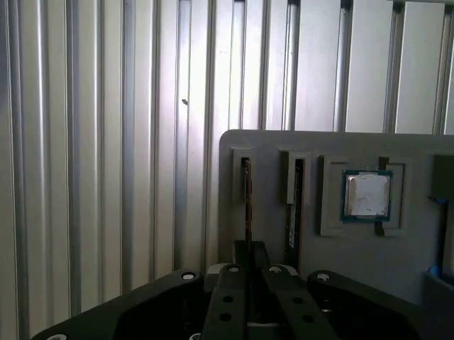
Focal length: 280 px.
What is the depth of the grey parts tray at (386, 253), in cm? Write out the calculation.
True span ≈ 16.8 cm
Edge pixels: (218, 211), (439, 219)
Apparent span = sqrt((439 - 218)^2 + (219 - 211)^2) = 221 px
Depth = focal length * true span / apparent span = 280 * 16.8 / 221 = 21.3 cm
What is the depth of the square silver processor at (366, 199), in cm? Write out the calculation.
True span ≈ 3.2 cm
Edge pixels: (365, 217), (368, 173)
Apparent span = sqrt((368 - 365)^2 + (217 - 173)^2) = 44 px
Depth = focal length * true span / apparent span = 280 * 3.2 / 44 = 20.4 cm
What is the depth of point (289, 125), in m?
0.209
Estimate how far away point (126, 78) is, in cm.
20.3
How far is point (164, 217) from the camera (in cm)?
21.3
